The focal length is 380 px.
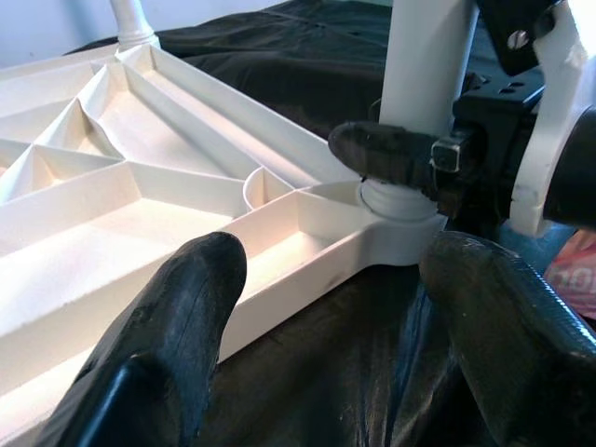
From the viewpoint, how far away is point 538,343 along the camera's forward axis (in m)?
0.06

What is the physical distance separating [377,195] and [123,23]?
0.41 meters

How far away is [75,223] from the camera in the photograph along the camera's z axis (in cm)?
23.5

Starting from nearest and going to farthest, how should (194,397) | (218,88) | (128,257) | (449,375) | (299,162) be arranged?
(194,397) → (449,375) → (128,257) → (299,162) → (218,88)

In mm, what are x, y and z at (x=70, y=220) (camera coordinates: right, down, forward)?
(-141, -5, 233)

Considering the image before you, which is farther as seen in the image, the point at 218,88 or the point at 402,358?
the point at 218,88

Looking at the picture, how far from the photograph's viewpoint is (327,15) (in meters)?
0.65

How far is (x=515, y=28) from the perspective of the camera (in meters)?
0.13

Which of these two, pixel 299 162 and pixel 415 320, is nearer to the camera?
pixel 415 320

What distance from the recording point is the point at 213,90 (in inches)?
14.14

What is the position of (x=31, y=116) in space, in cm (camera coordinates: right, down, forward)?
(-23.5, -9.6, 33.1)

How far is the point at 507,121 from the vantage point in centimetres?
14.2

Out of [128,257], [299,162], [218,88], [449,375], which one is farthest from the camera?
[218,88]

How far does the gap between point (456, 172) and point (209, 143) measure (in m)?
0.20

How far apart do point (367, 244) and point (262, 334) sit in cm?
6.8

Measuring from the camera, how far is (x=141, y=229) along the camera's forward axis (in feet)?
0.74

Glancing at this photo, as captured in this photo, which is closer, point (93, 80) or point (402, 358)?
point (402, 358)

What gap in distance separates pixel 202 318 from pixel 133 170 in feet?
0.66

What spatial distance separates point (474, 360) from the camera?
3.06 inches

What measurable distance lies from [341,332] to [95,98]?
31.4 centimetres

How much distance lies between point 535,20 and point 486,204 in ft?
0.23

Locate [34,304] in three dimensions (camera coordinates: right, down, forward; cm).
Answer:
(-13.2, 3.7, 18.9)

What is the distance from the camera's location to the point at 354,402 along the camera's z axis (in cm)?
15.6
